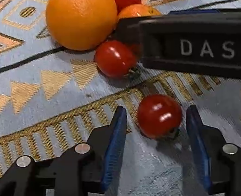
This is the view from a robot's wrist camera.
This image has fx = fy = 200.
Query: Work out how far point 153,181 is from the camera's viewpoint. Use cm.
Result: About 11.8 cm from the camera.
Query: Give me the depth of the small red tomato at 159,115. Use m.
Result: Maybe 0.118 m.
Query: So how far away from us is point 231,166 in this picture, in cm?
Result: That's 6.8 cm.
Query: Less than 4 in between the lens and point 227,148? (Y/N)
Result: Y
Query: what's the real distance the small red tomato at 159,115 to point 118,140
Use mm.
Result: Approximately 32 mm.
